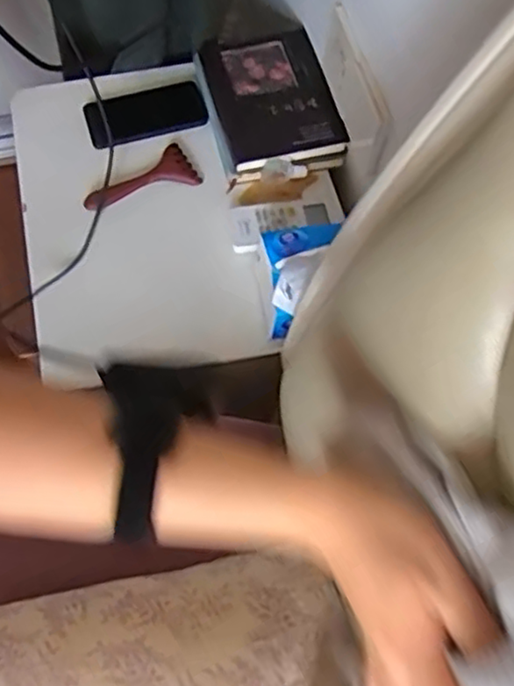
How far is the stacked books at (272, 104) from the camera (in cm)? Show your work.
Endpoints: (269, 36), (309, 169)
Actual size: about 17.7 cm
Size in pixels = sqrt((309 - 269)^2 + (169 - 36)^2) = 139 px
Focal length: about 660 px
Depth = focal length * actual size / size in pixels = 660 * 17.7 / 139 = 84.0 cm
